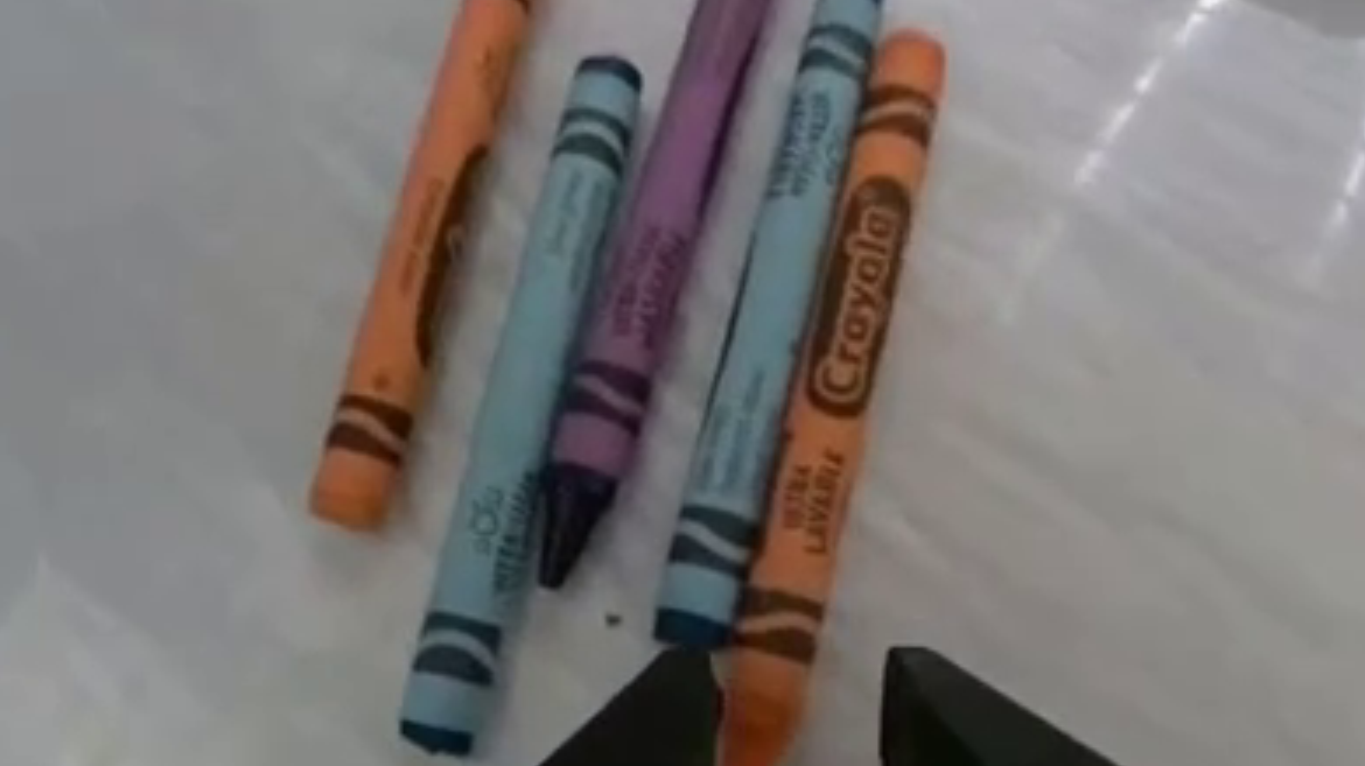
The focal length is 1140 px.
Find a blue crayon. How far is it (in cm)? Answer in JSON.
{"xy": [484, 578], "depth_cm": 12.1}
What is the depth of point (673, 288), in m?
0.128
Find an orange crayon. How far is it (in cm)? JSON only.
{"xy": [827, 414], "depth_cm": 12.3}
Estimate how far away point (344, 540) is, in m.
0.129
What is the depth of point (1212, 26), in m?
0.139
